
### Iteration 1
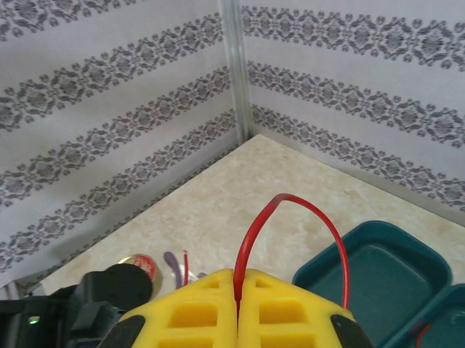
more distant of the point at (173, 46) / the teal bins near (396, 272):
The point at (173, 46)
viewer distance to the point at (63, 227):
0.66m
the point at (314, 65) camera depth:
0.64m

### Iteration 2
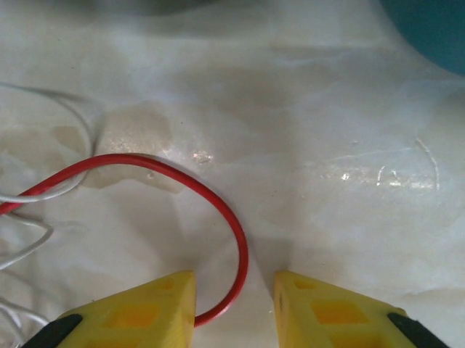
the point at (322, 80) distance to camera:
0.09m

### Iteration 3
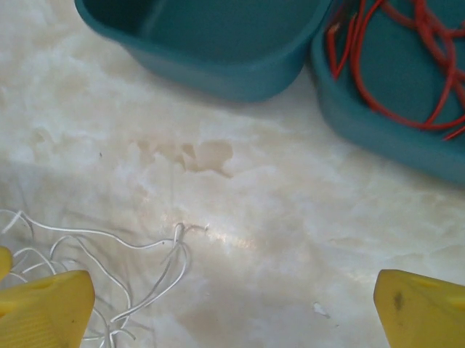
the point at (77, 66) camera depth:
0.25m
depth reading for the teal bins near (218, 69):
0.15m
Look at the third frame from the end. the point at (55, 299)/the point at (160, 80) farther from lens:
The point at (160, 80)
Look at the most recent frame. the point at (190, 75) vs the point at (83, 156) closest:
The point at (190, 75)
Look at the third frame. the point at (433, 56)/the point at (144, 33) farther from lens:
The point at (144, 33)
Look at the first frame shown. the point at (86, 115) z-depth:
0.59m
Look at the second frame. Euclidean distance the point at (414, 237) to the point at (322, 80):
0.06m
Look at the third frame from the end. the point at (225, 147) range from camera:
0.93m
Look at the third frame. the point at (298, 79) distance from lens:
0.22m
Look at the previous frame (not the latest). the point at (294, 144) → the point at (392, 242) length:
0.04m
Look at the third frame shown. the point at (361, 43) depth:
0.20m
